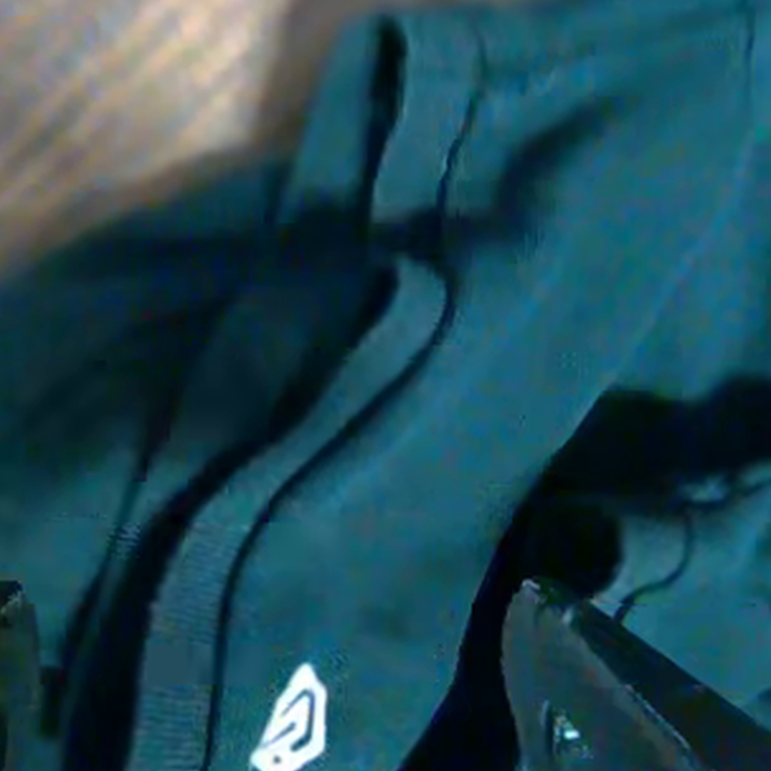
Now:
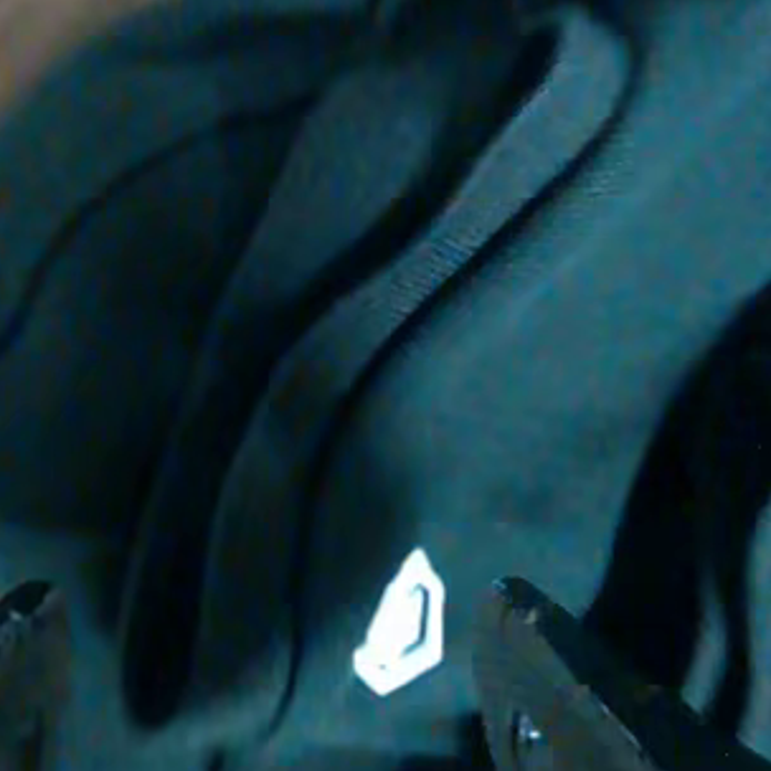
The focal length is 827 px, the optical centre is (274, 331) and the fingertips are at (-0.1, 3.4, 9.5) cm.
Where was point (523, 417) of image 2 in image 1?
[386, 549]
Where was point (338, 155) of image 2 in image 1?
[240, 354]
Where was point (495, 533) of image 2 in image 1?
[364, 647]
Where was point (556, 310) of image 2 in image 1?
[410, 462]
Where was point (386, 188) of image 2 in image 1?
[272, 386]
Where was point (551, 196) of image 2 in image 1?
[394, 390]
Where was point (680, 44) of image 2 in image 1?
[482, 279]
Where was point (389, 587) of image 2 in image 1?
[282, 691]
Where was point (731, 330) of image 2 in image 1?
[547, 474]
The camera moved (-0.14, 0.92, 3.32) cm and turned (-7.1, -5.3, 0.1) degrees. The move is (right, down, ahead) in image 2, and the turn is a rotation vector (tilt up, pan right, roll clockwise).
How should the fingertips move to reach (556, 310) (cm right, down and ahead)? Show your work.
Same point in image 1: (410, 462)
Lens distortion: small
Without the rotation = (410, 462) rotated by (7.1, 5.3, -0.1) degrees = (488, 360)
Disparity in x = 488 - 556 = -68 px
Pixels from centre = 488 - 274 = 214 px
Depth = (focal length * move right - pixels from centre * move ahead) / disparity = (827 * (-0.14) - 214 * 3.32) / (-68) = (-115.78 - 710.48) / (-68) = -826.26 / (-68) = 12.2 cm
Right of the camera = (x - centre x) * depth / focal length = (556 - 274) * 12.2 / 827 = 4.2 cm
Down from the camera = (y - centre y) * depth / focal length = (310 - 331) * 12.2 / 827 = -0.3 cm
From the fingertips = (right, down, depth) - fingertips = (4.2, -0.3, 12.2) - (-0.1, 3.4, 9.5) = (4.3, -3.7, 2.7) cm
Between the fingers? no
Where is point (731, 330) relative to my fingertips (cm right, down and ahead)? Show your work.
Same point in image 1: (547, 474)
Lens distortion: small
Without the rotation = (547, 474) rotated by (7.1, 5.3, -0.1) degrees = (631, 373)
Disparity in x = 631 - 731 = -100 px
Pixels from centre = 631 - 274 = 357 px
Depth = (focal length * move right - pixels from centre * move ahead) / disparity = (827 * (-0.14) - 357 * 3.32) / (-100) = (-115.78 - 1185.24) / (-100) = -1301.02 / (-100) = 13.0 cm
Right of the camera = (x - centre x) * depth / focal length = (731 - 274) * 13.0 / 827 = 7.2 cm
Down from the camera = (y - centre y) * depth / focal length = (330 - 331) * 13.0 / 827 = 0.0 cm
From the fingertips = (right, down, depth) - fingertips = (7.2, 0.0, 13.0) - (-0.1, 3.4, 9.5) = (7.3, -3.4, 3.5) cm
Between the fingers? no
